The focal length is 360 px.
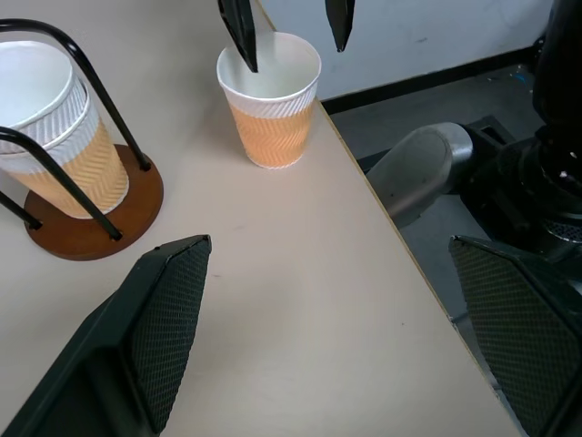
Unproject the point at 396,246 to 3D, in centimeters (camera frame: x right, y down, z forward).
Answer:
(8.3, 2.0, 28.3)

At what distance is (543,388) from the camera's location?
0.066 m

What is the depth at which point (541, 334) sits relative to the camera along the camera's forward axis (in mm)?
67

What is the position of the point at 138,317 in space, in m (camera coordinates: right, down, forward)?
(-0.027, 0.017, 0.063)

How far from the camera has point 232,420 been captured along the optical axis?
225mm

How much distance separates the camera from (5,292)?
259mm

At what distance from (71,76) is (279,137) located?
0.136 meters

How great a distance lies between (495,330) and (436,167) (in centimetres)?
41.5

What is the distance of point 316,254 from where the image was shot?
0.279 meters

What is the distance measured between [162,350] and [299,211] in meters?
0.229

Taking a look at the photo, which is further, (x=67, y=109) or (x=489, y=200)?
(x=489, y=200)

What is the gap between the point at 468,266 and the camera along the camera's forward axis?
96mm

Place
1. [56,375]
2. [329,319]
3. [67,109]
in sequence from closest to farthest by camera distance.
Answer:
1. [56,375]
2. [67,109]
3. [329,319]

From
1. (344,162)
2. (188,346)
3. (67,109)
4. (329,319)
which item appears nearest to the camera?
(188,346)

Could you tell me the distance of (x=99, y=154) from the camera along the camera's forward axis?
9.25 inches

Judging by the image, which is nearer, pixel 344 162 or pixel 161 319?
pixel 161 319

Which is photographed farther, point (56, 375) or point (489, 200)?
point (489, 200)

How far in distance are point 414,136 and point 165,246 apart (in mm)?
455

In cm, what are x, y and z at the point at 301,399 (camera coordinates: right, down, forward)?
(0.6, 11.7, 23.2)

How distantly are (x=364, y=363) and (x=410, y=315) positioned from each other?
0.049 meters

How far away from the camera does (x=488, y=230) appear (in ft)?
1.338

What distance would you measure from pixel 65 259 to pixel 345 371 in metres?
0.224

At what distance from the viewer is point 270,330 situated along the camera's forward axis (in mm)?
252
